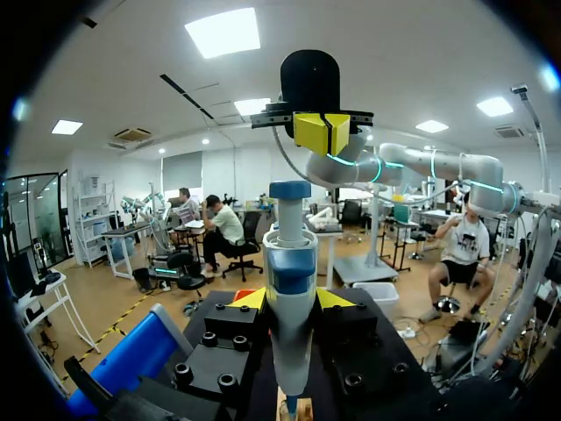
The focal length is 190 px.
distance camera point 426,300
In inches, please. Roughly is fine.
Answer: Close to 61 in.
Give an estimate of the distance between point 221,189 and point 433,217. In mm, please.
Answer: About 5342 mm.
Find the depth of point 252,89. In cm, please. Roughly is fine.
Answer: It's about 212 cm away.
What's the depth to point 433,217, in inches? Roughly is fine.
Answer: It's 99 in away.
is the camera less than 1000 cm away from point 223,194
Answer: Yes
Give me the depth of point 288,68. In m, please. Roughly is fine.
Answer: Its depth is about 0.15 m.
